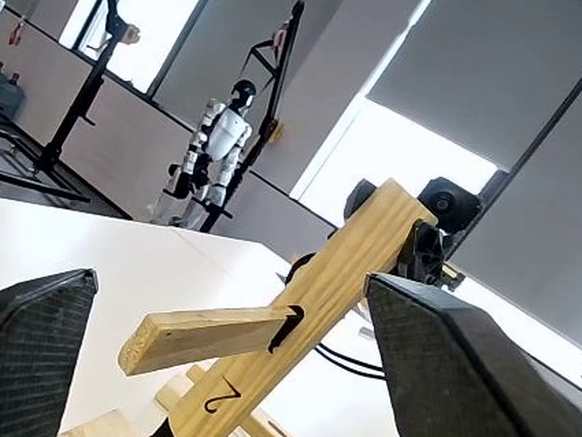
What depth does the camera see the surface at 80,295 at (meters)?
0.086
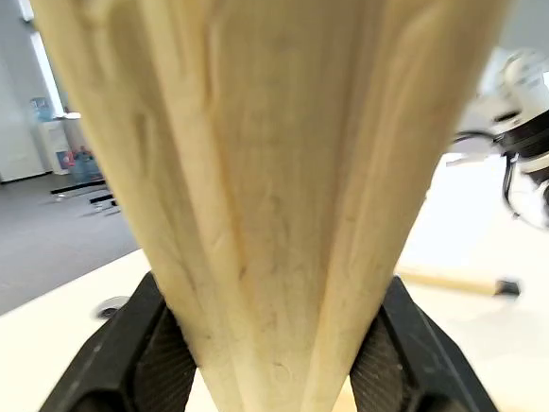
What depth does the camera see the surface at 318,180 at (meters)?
0.049
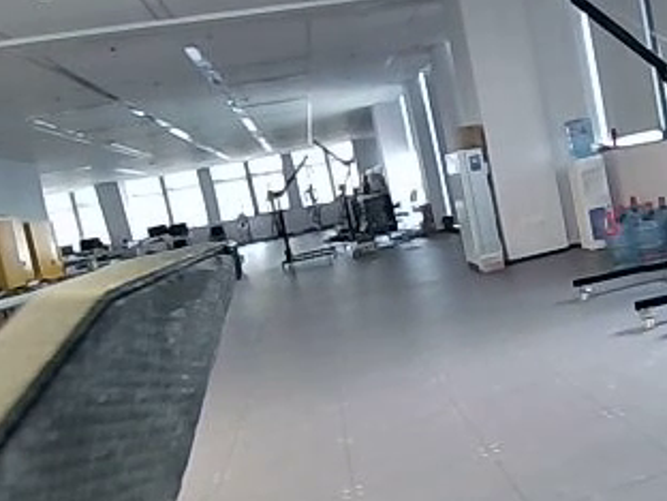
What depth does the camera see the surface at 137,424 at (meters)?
0.082
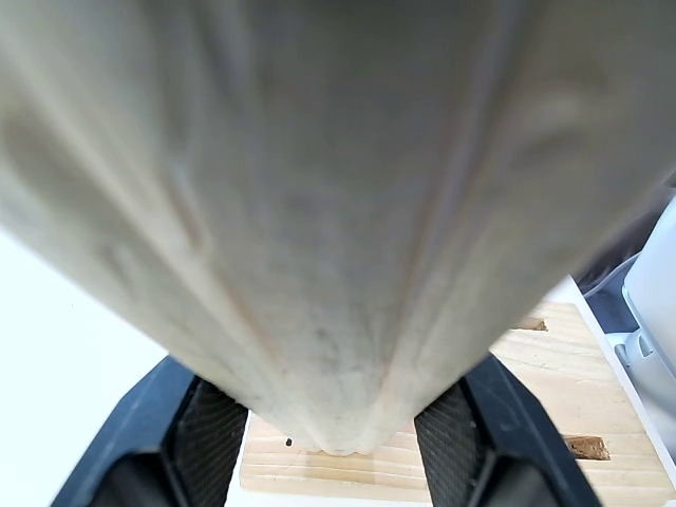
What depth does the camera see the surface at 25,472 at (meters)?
0.175
